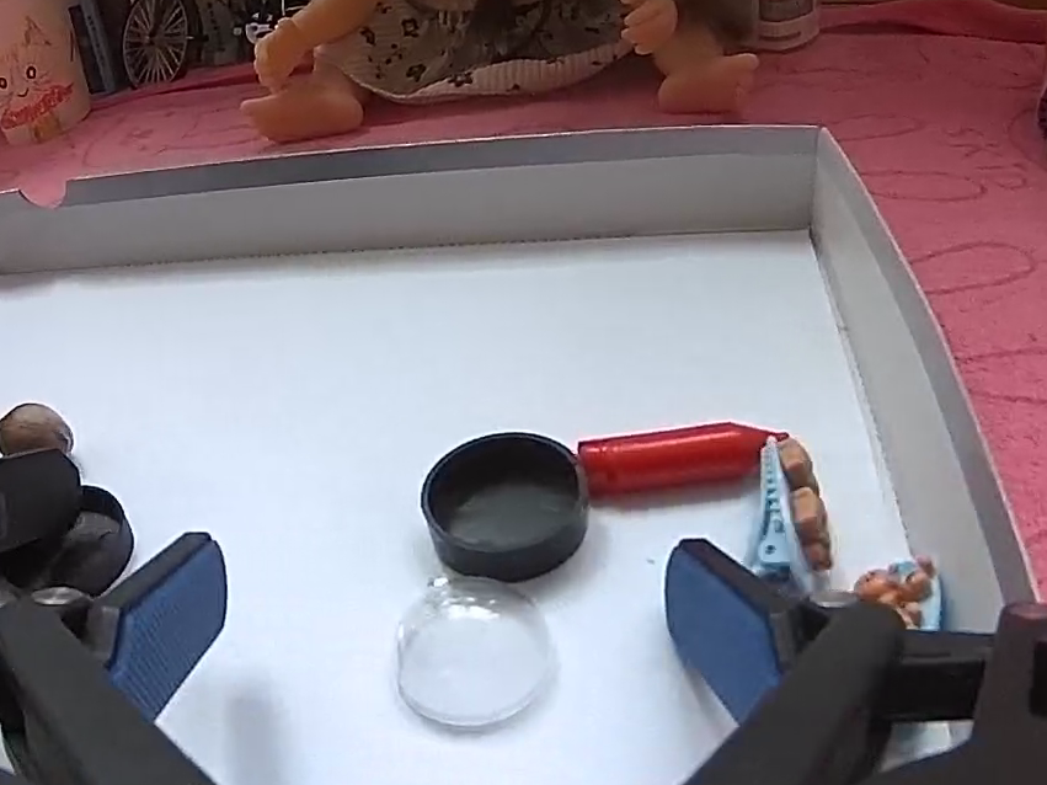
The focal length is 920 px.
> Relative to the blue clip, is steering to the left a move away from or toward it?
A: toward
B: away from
B
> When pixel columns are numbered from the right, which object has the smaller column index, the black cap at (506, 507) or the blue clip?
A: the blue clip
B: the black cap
A
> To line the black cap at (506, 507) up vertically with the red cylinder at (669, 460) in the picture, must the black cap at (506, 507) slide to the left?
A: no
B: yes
A
